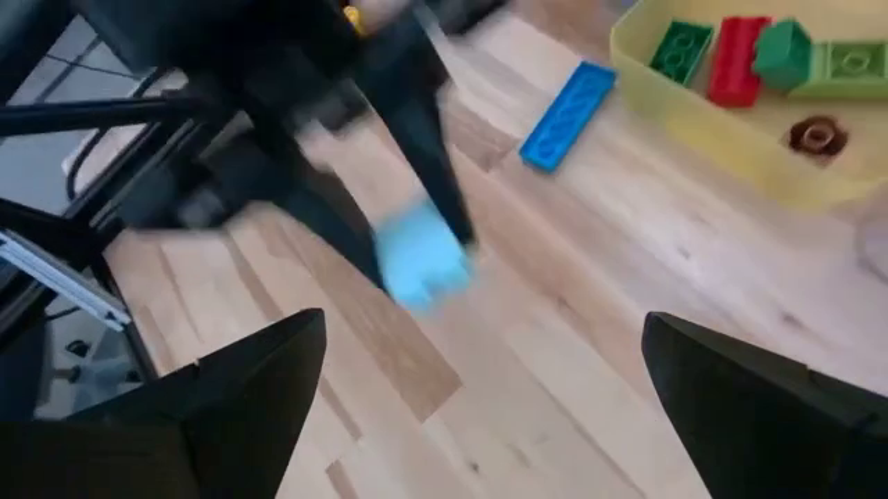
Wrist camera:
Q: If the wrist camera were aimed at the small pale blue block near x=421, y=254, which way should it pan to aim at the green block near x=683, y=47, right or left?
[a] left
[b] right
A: b
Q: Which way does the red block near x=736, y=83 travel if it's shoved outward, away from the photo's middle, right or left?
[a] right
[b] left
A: a
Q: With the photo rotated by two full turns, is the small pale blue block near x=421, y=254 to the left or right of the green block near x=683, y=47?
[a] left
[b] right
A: a
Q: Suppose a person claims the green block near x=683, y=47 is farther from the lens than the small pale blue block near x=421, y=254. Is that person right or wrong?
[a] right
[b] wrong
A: a
